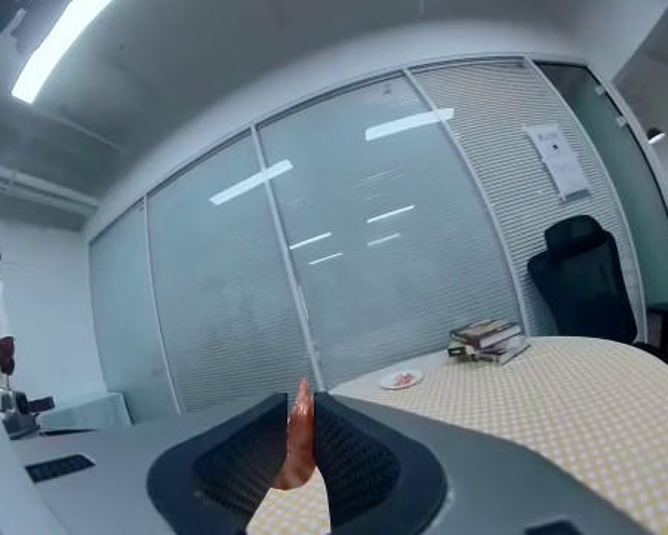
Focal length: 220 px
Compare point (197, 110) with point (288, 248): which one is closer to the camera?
point (288, 248)

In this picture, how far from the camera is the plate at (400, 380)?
72.7 centimeters

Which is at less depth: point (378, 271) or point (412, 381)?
point (412, 381)

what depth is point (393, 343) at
106.3 centimeters

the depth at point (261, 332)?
116.1 centimeters

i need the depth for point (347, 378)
106.9 centimeters

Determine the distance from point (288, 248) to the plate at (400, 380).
84.6 centimeters

